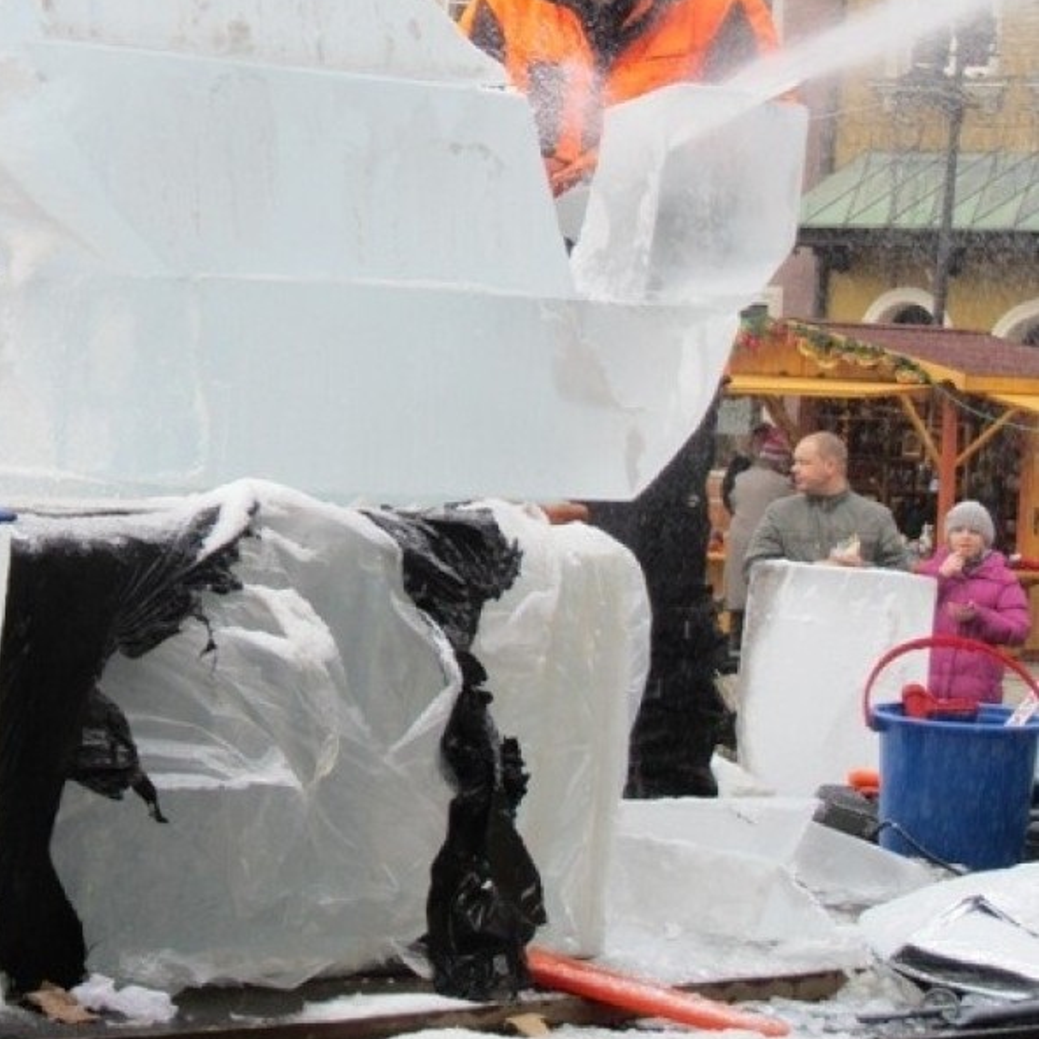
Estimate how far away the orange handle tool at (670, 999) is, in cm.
342.4
